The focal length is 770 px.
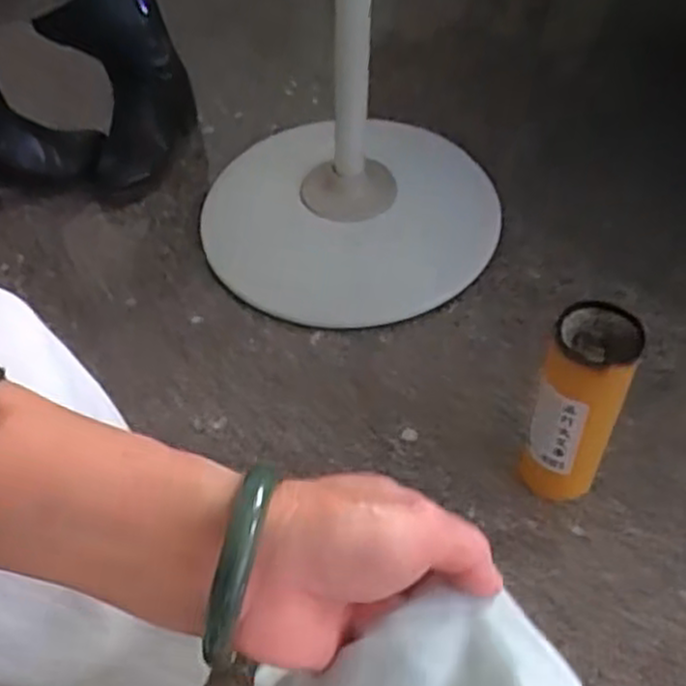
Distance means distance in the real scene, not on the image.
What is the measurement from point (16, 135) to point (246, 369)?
0.449m

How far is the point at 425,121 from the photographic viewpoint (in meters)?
1.259

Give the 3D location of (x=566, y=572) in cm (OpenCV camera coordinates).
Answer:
(21.3, 21.9, 73.1)

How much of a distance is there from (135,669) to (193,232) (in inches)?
25.33

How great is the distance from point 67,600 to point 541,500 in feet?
1.642

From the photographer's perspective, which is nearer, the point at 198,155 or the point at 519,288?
the point at 519,288

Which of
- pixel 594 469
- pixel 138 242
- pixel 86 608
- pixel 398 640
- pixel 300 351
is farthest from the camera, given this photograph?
pixel 138 242

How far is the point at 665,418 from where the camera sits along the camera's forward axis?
0.846m

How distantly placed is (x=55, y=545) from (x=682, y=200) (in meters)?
1.082

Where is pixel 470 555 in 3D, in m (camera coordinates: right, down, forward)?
(0.045, 0.076, 0.274)

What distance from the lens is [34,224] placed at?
3.686 feet

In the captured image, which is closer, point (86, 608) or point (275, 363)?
point (86, 608)

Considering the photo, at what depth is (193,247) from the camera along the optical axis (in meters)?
1.042

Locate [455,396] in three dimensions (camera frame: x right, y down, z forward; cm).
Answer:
(12.7, 6.1, 87.2)

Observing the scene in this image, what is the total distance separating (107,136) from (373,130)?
399 mm

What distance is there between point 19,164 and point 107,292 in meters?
0.237

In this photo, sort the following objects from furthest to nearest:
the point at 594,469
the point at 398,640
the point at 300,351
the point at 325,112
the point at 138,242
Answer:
the point at 325,112, the point at 138,242, the point at 300,351, the point at 594,469, the point at 398,640

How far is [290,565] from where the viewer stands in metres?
0.243

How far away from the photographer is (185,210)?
1071mm

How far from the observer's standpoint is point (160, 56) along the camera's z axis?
3.408ft

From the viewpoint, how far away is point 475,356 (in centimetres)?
90.7

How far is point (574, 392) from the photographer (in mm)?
642

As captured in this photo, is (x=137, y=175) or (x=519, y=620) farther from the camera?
(x=137, y=175)
